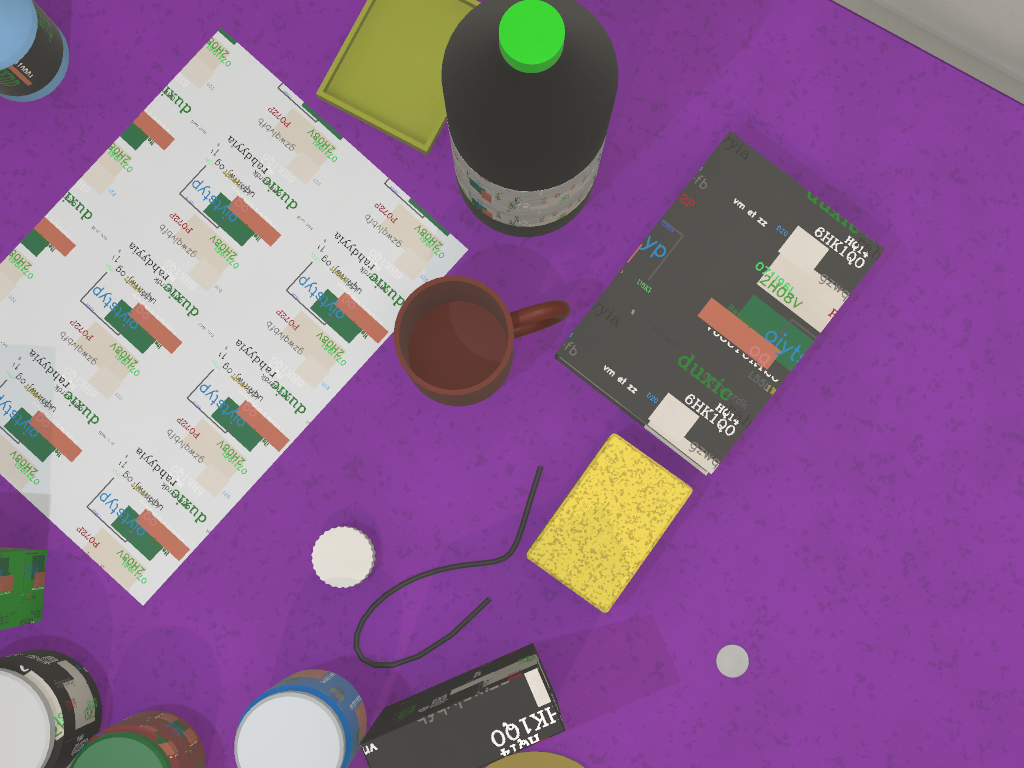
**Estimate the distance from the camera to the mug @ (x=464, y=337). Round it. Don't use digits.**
One hundred eleven centimetres

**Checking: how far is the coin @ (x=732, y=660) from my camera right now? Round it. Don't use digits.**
One hundred ten centimetres

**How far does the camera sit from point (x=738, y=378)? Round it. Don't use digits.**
One hundred eight centimetres

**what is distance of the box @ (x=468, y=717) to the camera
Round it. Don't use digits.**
Ninety-two centimetres

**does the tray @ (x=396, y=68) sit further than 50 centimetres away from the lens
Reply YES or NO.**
YES

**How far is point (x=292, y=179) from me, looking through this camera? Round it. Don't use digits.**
One hundred twelve centimetres

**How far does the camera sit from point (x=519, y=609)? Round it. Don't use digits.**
One hundred ten centimetres

